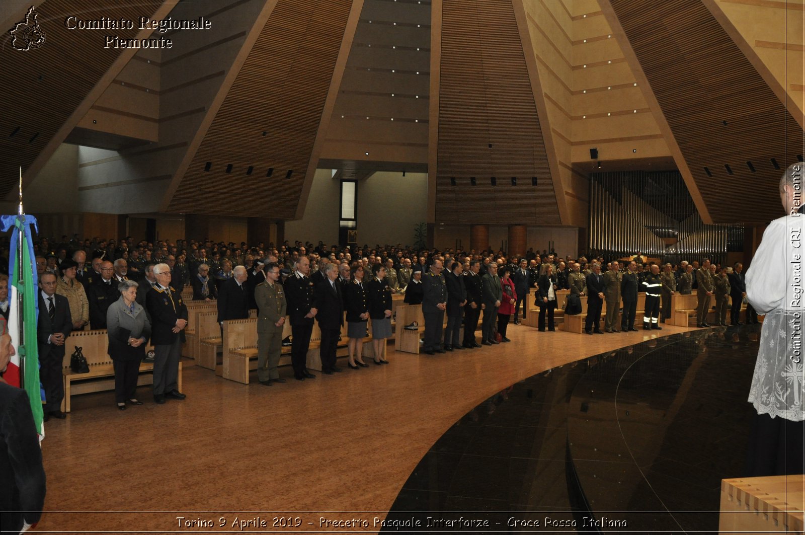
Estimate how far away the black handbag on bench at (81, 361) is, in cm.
595.7
